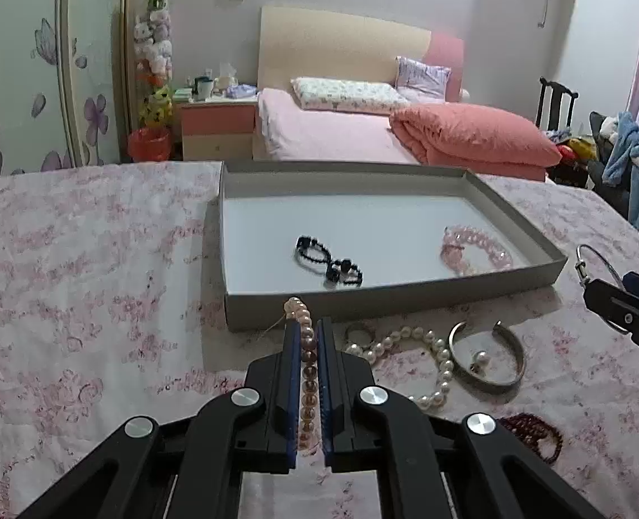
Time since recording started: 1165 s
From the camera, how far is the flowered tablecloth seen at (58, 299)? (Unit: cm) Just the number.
21.5
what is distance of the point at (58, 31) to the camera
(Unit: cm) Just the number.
85.6
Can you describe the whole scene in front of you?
A floral-covered surface holds a grey-rimmed tray with a black beaded bracelet and a pink one inside, and more bracelets and a silver cuff lie in front of it. Behind is a bedroom with a pink bed, a bedside cabinet and a dark chair. Two black gripper fingers reach in from the bottom of the view.
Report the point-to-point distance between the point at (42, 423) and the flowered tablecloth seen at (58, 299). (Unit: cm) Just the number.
11.0
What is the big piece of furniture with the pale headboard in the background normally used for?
Sleeping on
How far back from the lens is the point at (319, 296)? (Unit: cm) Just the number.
21.9
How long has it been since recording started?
1165 seconds
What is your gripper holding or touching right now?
A string of pinkish pearl-like beads is held between my gripper's fingers.
